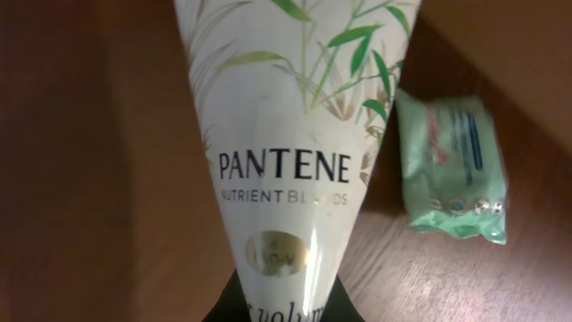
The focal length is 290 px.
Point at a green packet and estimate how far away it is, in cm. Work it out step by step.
Location: (451, 162)
Endpoints: (448, 99), (458, 237)
Span in the image = √((458 - 448)² + (237 - 99)²) = 138 px
Actual span ≈ 11.3 cm
Depth = focal length × actual span / span in the image = 290 × 11.3 / 138 = 23.7 cm
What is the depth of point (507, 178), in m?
0.290
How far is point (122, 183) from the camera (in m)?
0.203
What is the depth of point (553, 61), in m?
0.298
